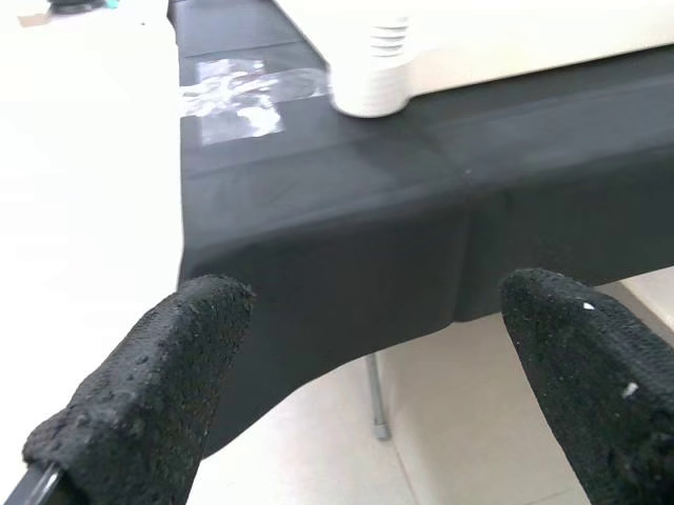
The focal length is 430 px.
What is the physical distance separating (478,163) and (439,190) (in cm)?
3.6

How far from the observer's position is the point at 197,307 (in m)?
0.078

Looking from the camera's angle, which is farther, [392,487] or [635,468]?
[392,487]

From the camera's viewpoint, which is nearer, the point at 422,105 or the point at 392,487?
the point at 422,105

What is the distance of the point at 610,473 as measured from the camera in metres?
0.065

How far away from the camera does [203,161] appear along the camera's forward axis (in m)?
0.281

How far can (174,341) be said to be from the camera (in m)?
0.069

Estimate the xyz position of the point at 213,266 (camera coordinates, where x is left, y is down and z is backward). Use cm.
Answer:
(6.8, 0.8, -23.3)

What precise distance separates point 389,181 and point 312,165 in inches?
1.97

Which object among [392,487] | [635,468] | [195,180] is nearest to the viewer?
[635,468]

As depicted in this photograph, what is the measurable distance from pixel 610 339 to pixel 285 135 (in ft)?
0.849

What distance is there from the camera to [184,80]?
362mm

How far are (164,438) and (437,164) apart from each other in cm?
23.6

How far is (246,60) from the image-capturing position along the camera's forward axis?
383 millimetres

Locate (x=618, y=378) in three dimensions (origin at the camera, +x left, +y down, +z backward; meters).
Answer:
(-0.041, 0.019, -0.063)

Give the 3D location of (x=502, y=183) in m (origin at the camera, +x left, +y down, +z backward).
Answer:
(-0.099, -0.041, -0.256)

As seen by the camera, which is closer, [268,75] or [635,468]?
[635,468]

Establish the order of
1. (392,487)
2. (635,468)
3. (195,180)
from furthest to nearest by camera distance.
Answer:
(392,487), (195,180), (635,468)

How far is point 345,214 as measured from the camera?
244 millimetres

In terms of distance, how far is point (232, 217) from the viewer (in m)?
0.242

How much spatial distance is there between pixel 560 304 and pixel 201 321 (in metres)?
0.066

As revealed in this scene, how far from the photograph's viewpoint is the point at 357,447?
87.7 cm

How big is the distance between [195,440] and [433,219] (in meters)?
0.206
